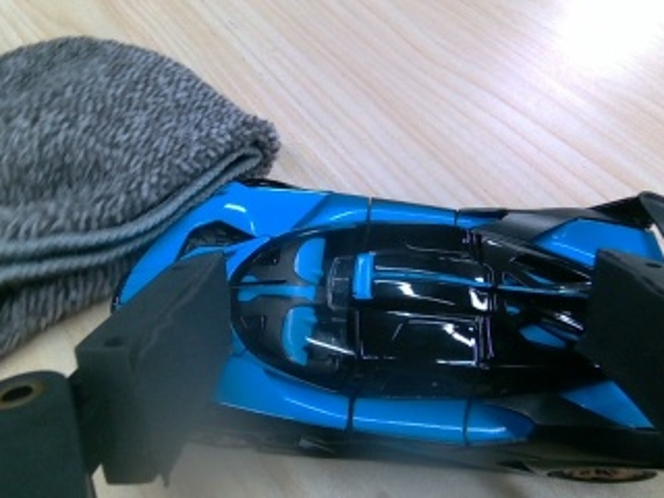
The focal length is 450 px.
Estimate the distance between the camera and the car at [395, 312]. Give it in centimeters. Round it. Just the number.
10

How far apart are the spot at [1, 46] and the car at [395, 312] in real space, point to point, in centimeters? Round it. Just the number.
21

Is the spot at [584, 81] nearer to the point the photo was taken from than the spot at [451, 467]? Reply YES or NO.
NO

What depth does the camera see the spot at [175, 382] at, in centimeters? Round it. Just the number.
7

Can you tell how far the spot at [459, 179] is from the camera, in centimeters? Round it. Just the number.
16

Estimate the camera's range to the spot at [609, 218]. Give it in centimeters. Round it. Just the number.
11

